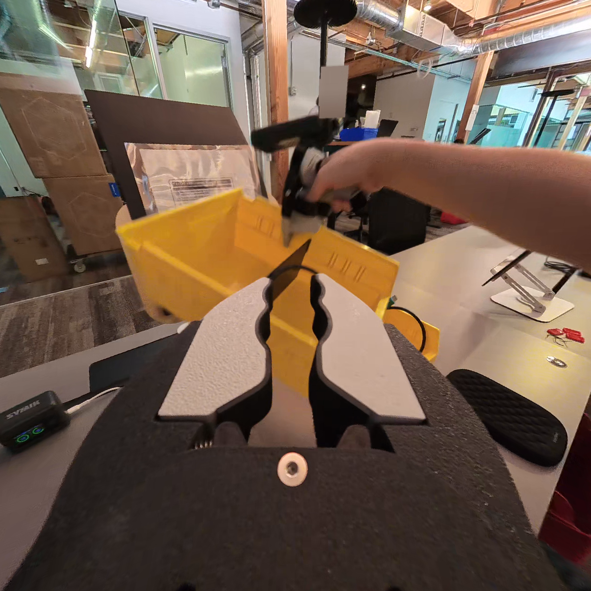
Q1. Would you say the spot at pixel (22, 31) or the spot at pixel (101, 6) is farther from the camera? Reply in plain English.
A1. It would be the spot at pixel (22, 31).

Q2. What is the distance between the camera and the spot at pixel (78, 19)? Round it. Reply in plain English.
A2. 11 feet.

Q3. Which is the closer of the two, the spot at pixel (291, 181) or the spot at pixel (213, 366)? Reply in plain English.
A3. Should be the spot at pixel (213, 366).

